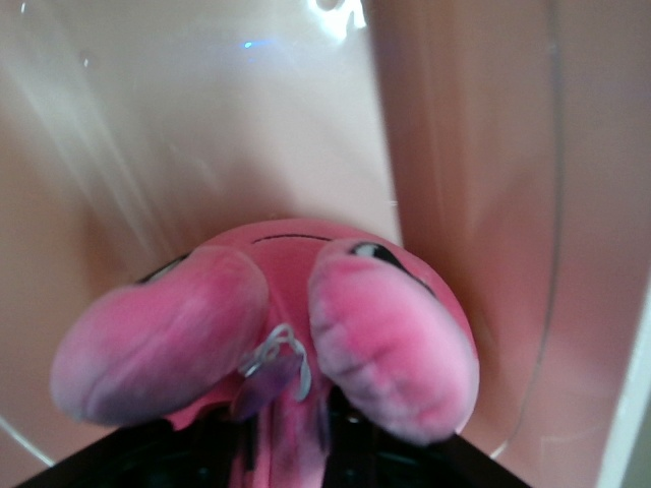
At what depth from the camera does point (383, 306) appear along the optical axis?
114 mm

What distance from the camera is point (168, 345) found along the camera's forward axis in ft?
0.34

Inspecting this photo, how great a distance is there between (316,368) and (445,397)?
0.142 feet

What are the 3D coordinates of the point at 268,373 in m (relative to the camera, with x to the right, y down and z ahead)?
(-0.019, 0.041, 0.127)

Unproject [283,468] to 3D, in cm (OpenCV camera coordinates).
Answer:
(-1.5, 7.2, 12.7)

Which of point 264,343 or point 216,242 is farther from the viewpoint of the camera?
point 216,242

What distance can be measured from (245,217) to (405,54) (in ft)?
0.40

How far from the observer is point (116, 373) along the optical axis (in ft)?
0.32

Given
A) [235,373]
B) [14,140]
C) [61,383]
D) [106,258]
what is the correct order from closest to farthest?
[61,383], [235,373], [14,140], [106,258]

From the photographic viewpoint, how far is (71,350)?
101mm

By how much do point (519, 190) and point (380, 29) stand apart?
0.13 m

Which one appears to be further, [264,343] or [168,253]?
[168,253]

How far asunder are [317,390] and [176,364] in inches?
1.93

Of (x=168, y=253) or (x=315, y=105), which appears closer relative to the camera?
(x=315, y=105)

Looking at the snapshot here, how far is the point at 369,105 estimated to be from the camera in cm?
20.8

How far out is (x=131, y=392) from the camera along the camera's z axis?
9.8cm

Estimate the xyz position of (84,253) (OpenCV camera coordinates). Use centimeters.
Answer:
(-13.5, 0.4, 21.6)

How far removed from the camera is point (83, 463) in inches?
3.80

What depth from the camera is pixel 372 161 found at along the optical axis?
0.22m

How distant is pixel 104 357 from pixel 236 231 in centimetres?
10.9

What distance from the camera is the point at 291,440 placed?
0.13 m

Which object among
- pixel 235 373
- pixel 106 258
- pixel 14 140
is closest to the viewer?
pixel 235 373

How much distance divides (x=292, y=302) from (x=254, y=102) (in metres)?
0.11
